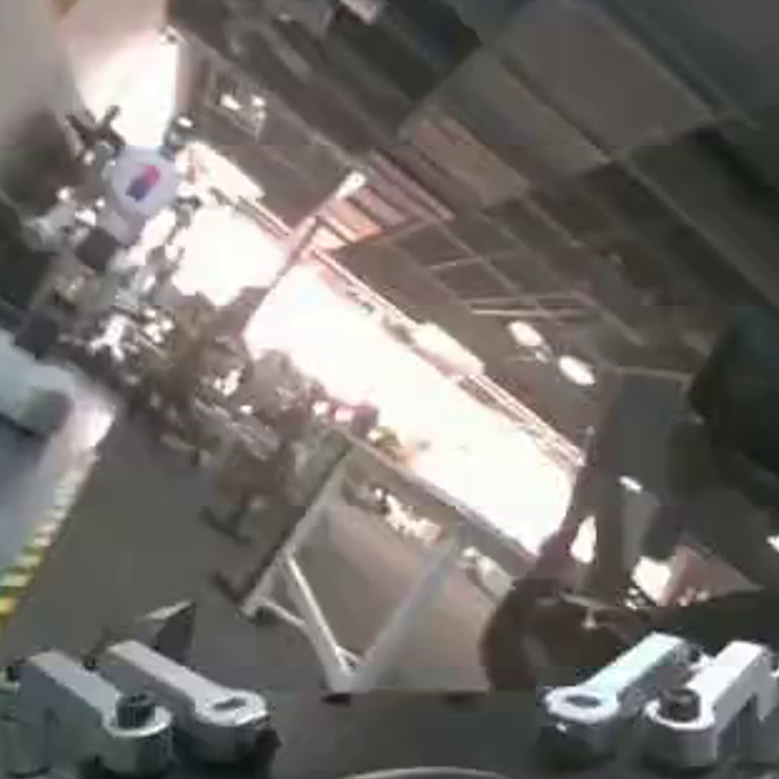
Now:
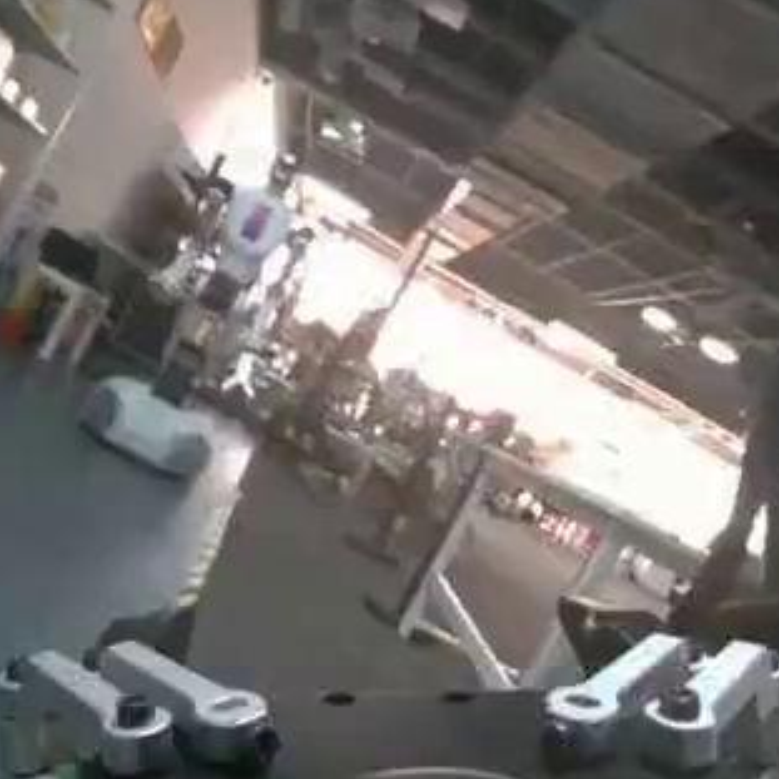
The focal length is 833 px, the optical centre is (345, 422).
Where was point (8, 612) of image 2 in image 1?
out of view
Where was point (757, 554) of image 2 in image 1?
[583, 561]
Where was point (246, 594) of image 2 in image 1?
[91, 559]
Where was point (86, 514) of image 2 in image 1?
out of view
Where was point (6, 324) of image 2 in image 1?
out of view
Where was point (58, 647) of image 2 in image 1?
out of view
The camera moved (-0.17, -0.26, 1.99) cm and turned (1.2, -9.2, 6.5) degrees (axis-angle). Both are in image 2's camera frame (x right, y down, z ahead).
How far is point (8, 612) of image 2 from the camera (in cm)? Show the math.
In image 1: out of view, so can't triangulate
Estimated depth ≈ 171.0 cm
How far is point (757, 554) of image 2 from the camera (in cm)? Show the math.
In image 1: (583, 561)
Lens distortion: small
With the camera's turn undone = (583, 561) rotated by (-1.2, 9.2, -6.5) degrees = (754, 551)
Shift in x = 754 − 757 = -3 px, too small to triangulate
Estimated depth ≈ 93.2 cm
